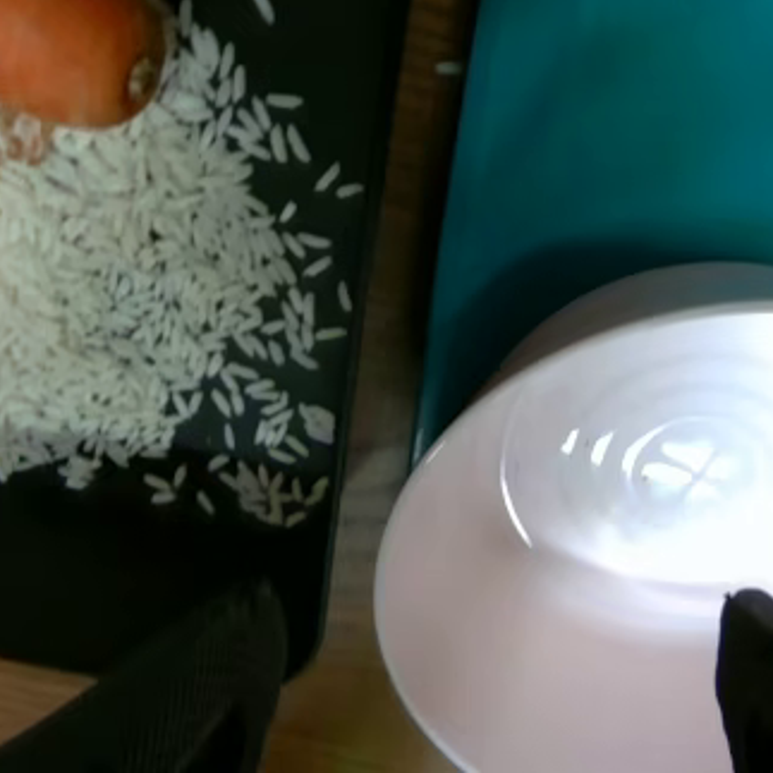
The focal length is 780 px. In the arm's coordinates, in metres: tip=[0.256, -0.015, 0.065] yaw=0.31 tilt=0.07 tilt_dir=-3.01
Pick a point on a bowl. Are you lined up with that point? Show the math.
Bowl: pixel (735, 434)
Going straight down, the gripper lands at: (521, 371)
Error right in the picture ≈ 0.045 m
Error up in the picture ≈ -0.013 m
Picture right, in the arm's axes = (cos(yaw), sin(yaw)) = (cos(0.31), sin(0.31)) = (0.952, 0.305)
Picture up, in the arm's axes = (-sin(yaw), cos(yaw)) = (-0.305, 0.952)
Move = error right × picture right + error up × picture up = 0.045 × (0.952, 0.305) + (-0.013) × (-0.305, 0.952) = (0.047, 0.001) m
Goal = tip + move = (0.256, -0.015) + (0.047, 0.001) = (0.303, -0.014) m
Distance to move = √(0.047² + 0.001²) = 0.047 m
Lined up (within 0.02 m)? 0.047 ≥ 0.02, so no
